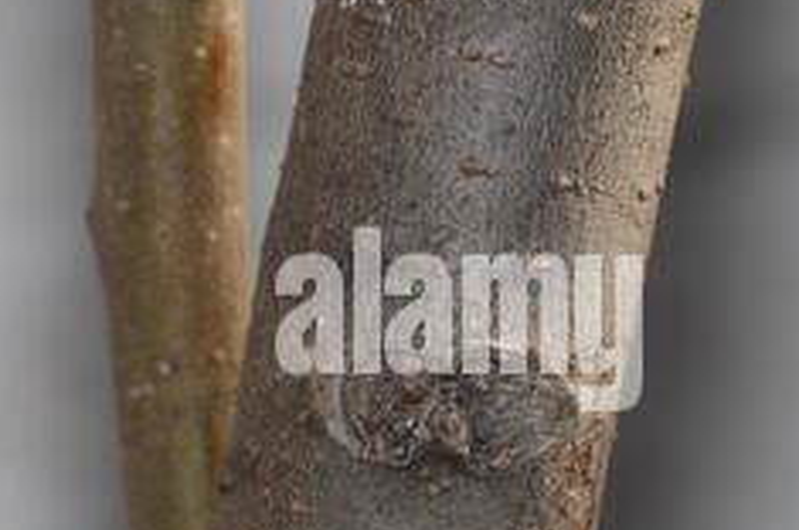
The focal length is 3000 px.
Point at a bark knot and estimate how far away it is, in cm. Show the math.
Location: (450, 419)
Edge pixels: (321, 416), (579, 419)
Size in the image = sqrt((579 - 321)^2 + (419 - 416)^2) = 258 px
Real size: about 1.6 cm
Distance from the camera = focal length * real size / size in the image = 3000 * 1.6 / 258 = 18.6 cm
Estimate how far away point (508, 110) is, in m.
0.185
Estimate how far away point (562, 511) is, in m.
0.190
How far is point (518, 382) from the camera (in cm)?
18.6
